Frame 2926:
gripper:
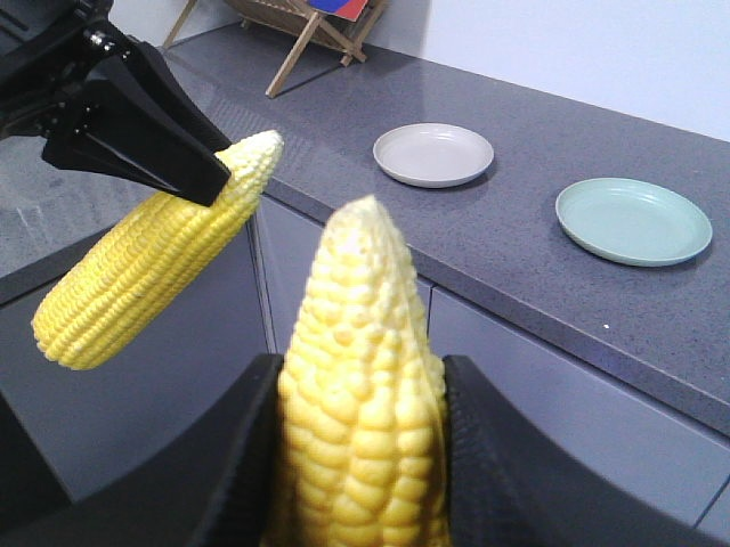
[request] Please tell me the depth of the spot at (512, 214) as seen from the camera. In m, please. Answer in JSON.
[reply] {"estimate_m": 0.863}
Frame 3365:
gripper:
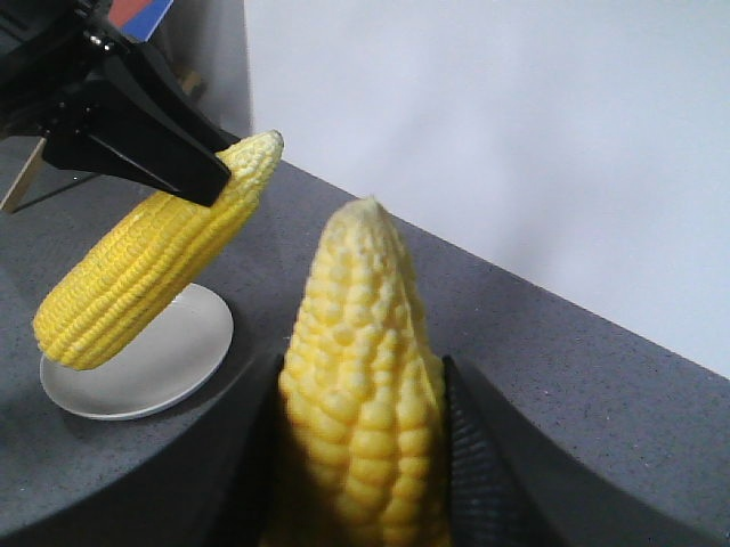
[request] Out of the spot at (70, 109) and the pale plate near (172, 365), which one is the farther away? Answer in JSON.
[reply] {"estimate": "pale plate near (172, 365)"}
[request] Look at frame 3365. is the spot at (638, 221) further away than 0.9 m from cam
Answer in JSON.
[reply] {"estimate": false}
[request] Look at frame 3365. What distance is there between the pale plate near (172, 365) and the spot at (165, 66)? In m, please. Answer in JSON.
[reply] {"estimate_m": 0.411}
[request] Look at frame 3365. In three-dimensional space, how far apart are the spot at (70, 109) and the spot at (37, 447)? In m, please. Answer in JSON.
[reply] {"estimate_m": 0.454}
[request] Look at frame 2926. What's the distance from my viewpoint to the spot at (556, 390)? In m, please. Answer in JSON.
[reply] {"estimate_m": 0.750}
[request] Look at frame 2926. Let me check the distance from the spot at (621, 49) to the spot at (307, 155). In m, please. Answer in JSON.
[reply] {"estimate_m": 0.631}
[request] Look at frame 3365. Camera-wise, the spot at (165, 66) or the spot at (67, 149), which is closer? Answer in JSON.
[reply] {"estimate": "spot at (67, 149)"}
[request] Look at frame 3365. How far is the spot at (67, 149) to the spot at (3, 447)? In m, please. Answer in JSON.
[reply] {"estimate_m": 0.444}
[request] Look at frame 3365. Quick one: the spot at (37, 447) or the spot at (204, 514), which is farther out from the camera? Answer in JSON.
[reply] {"estimate": "spot at (37, 447)"}
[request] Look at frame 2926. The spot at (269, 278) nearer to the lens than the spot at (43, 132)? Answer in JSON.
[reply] {"estimate": false}
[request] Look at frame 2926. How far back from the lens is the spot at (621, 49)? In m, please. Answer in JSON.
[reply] {"estimate_m": 1.089}
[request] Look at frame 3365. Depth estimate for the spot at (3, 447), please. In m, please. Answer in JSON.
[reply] {"estimate_m": 0.563}
